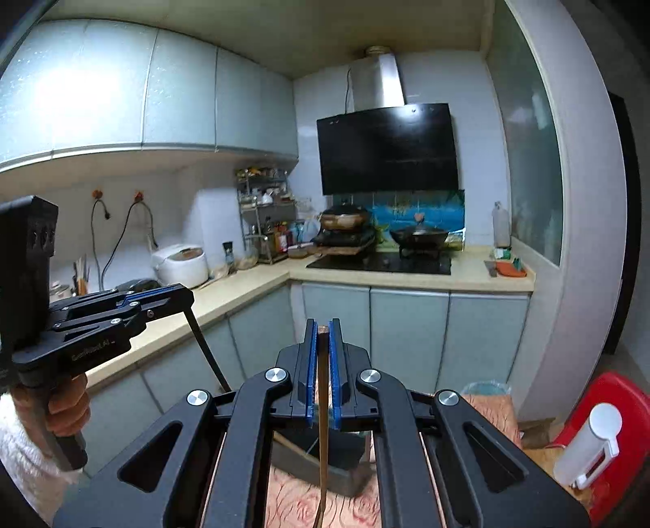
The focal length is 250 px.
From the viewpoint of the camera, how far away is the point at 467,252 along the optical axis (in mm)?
1327

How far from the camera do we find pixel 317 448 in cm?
30.6

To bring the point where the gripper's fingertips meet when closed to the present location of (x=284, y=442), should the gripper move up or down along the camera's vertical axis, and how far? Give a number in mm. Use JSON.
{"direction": "down", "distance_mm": 203}

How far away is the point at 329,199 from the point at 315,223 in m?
0.19

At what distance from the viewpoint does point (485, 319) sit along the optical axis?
0.90m

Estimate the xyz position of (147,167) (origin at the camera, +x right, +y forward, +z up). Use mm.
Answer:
(-912, 990, 515)

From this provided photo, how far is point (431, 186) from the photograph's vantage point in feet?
4.13

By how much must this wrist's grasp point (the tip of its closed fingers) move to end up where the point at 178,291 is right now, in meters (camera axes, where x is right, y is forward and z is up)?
(-0.107, 0.032, 0.018)

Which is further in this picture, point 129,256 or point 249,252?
point 249,252

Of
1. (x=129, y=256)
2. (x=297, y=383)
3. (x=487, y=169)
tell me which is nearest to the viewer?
(x=297, y=383)

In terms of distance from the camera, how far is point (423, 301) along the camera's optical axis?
3.334 ft

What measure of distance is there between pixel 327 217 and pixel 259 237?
443mm

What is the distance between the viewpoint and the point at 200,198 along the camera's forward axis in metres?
1.21

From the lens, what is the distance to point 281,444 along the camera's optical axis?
0.988 feet

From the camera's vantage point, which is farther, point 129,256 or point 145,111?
point 129,256

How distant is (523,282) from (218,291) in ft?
4.39

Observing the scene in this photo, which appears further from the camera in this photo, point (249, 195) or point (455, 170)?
point (249, 195)

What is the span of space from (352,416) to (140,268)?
58.38 inches

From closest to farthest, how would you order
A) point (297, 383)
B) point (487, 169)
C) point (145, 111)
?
1. point (297, 383)
2. point (145, 111)
3. point (487, 169)

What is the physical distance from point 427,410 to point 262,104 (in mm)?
1681

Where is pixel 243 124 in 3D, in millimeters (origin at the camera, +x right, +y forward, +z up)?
(-446, 1188, 798)

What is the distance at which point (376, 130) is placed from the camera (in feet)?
4.25

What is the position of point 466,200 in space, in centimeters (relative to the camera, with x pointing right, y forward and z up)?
(85.5, 127.8, 39.1)

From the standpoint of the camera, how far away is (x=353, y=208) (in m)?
1.35

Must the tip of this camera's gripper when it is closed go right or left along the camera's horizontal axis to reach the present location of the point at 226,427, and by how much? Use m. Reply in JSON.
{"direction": "left", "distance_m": 0.032}

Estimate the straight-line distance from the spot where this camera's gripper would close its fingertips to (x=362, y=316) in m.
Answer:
1.08

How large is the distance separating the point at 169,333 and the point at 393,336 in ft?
3.12
